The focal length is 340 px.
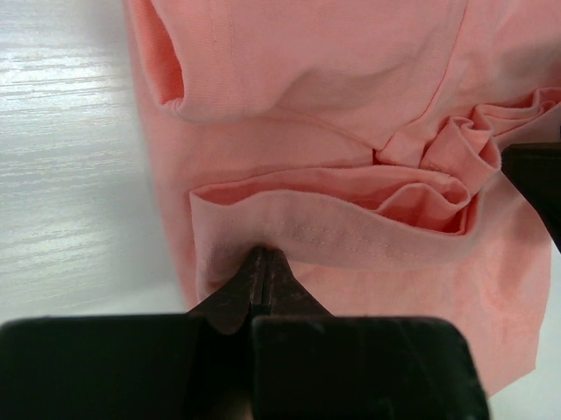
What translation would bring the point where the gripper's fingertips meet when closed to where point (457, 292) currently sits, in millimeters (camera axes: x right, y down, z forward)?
(99, 26, 33)

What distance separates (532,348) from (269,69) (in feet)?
0.764

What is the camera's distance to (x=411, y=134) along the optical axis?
139mm

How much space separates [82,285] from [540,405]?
39.4 cm

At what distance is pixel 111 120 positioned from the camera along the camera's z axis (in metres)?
0.117

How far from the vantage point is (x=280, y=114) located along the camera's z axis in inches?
4.90

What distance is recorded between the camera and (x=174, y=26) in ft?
0.289

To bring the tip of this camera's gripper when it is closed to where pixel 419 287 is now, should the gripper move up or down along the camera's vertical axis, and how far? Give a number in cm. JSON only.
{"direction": "down", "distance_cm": 2.0}

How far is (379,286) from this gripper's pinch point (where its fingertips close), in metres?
0.058

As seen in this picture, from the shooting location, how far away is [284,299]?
0.286ft

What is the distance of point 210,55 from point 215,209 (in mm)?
53

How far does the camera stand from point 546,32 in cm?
13.8

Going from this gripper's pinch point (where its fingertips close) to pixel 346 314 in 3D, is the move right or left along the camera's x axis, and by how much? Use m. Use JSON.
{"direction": "right", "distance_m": 0.037}

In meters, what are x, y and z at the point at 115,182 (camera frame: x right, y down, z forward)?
(-0.061, -0.012, 0.124)

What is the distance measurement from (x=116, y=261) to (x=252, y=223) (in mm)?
57

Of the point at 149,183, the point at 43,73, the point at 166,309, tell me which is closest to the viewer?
the point at 43,73

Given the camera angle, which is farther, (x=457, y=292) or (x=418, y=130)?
(x=457, y=292)

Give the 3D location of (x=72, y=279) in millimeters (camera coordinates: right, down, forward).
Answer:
(-82, 25, 133)

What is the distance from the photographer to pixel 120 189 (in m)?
0.126

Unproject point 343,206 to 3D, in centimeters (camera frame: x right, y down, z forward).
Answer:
(2.3, -0.3, 13.1)

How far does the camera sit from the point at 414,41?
119 millimetres

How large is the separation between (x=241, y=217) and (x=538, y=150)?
120 mm

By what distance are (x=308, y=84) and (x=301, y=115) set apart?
0.017 meters

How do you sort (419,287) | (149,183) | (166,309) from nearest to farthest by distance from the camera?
(149,183) → (166,309) → (419,287)

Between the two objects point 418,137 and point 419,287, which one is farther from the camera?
point 419,287

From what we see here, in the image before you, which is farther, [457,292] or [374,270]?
[457,292]

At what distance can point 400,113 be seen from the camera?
13.2 centimetres
